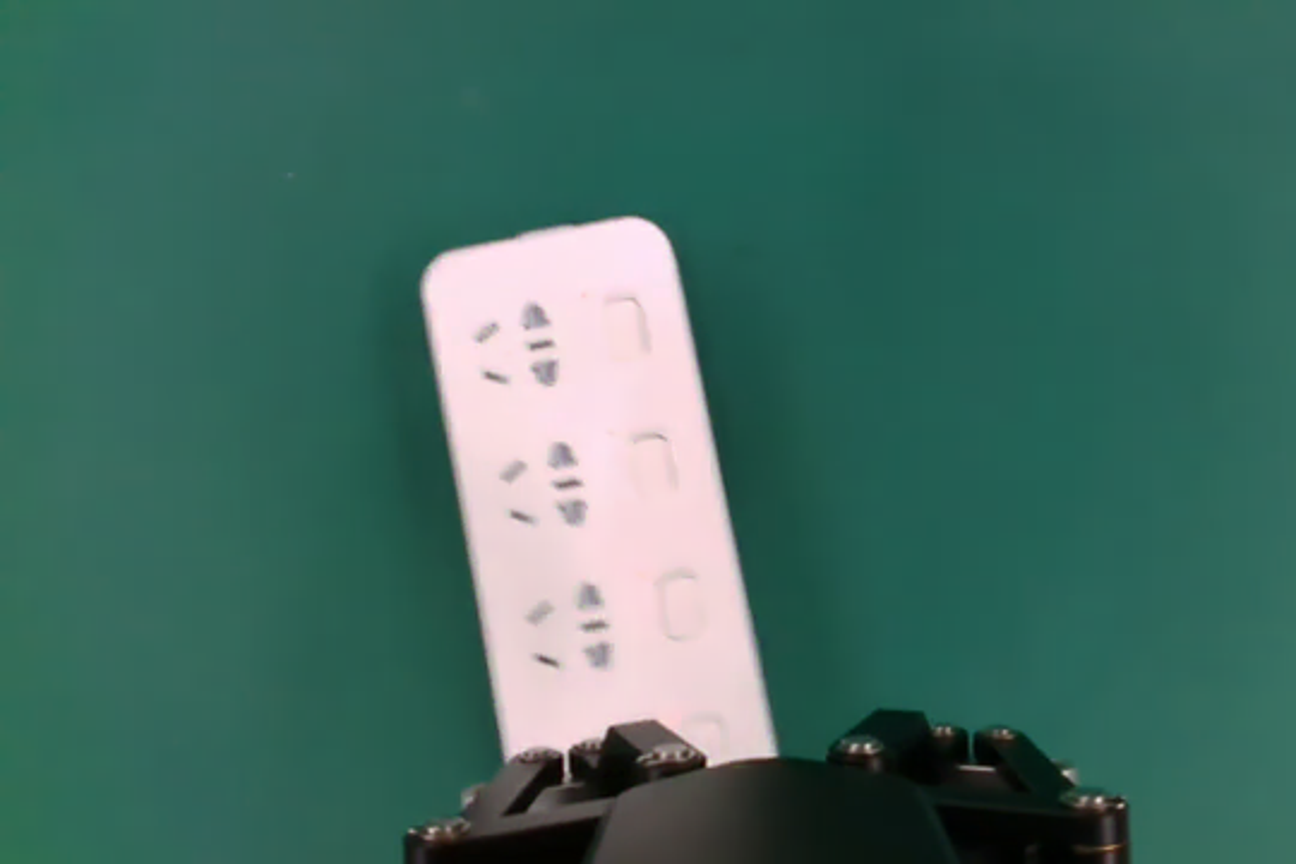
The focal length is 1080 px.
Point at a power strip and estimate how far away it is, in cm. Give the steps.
Pixel: (615, 620)
Endpoints: (466, 526), (721, 481)
Size in pixels = √((721 - 466)² + (526 - 481)²) = 259 px
Real size ≈ 7.4 cm
Distance = focal length × real size / size in pixels = 1080 × 7.4 / 259 = 30.9 cm
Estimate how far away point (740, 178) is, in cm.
35.2
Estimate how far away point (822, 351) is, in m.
0.35
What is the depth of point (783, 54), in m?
0.36
